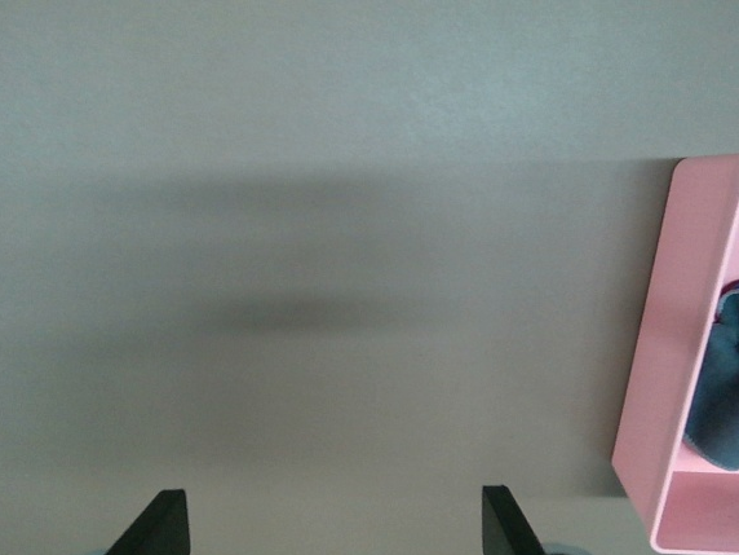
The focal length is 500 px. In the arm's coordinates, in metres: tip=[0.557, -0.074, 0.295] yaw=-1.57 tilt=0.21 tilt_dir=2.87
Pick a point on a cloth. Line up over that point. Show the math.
Cloth: at (733, 427)
Spot straight below the gripper: (372, 275)
Gap right in the image ≈ 0.323 m
Gap up in the image ≈ -0.132 m
Image right, in the arm's axes = (cos(yaw), sin(yaw)) = (cos(-1.57), sin(-1.57)) = (0.001, -1.000)
Image up, in the arm's axes = (-sin(yaw), cos(yaw)) = (1.000, 0.001)
Move = gap right × image right + gap up × image up = 0.323 × (0.001, -1.000) + (-0.132) × (1.000, 0.001) = (-0.132, -0.323) m
Target = tip + move = (0.557, -0.074) + (-0.132, -0.323) = (0.425, -0.397) m
Length of the move = √((-0.132)² + (-0.323)²) = 0.349 m
Lined up to begin with (within 0.02 m)? 0.349 ≥ 0.02, so no
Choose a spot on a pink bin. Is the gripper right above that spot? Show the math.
Pink bin: at (698, 507)
Spot straight below the gripper: (372, 275)
Gap right in the image ≈ 0.302 m
Gap up in the image ≈ -0.210 m
Image right, in the arm's axes = (cos(yaw), sin(yaw)) = (cos(-1.57), sin(-1.57)) = (0.001, -1.000)
Image up, in the arm's axes = (-sin(yaw), cos(yaw)) = (1.000, 0.001)
Move = gap right × image right + gap up × image up = 0.302 × (0.001, -1.000) + (-0.210) × (1.000, 0.001) = (-0.210, -0.302) m
Target = tip + move = (0.557, -0.074) + (-0.210, -0.302) = (0.347, -0.376) m
Length of the move = √((-0.210)² + (-0.302)²) = 0.368 m
Lined up (within 0.02 m)? 0.368 ≥ 0.02, so no
